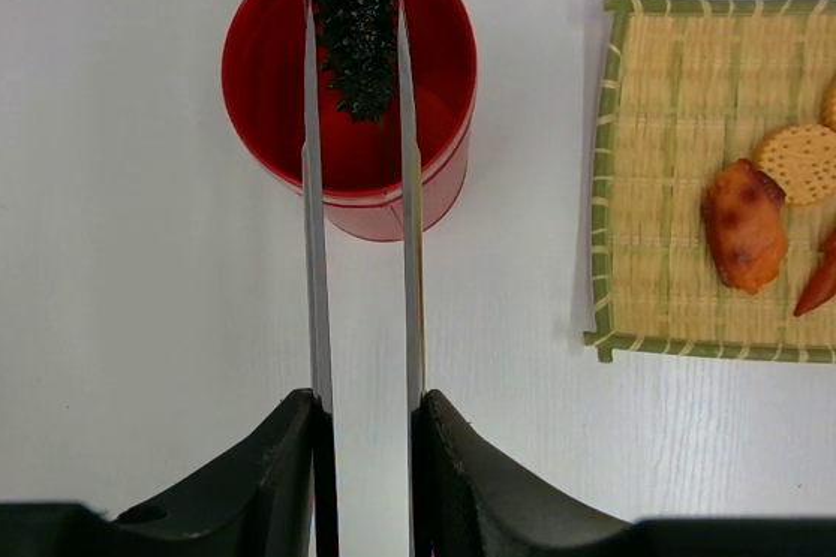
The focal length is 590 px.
Query: What's the real length of the food at <743, 199>, longest dimension?
Result: 7.6 centimetres.
Query: What distance separates the food at <743, 199> from the camera?
Result: 33.2 centimetres.
Query: What's the z-distance of the yellow dotted slice at <797, 154> from the camera?
Result: 33.4 centimetres.
